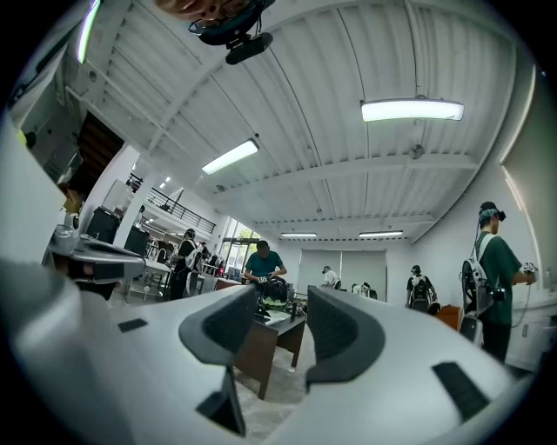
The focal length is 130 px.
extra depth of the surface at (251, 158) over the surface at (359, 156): 1.4 ft
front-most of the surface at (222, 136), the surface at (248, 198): the surface at (222, 136)
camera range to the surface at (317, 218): 12.1 ft
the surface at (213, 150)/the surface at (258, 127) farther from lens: the surface at (213, 150)
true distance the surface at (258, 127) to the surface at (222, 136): 2.0 ft
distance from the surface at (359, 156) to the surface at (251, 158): 5.7 ft
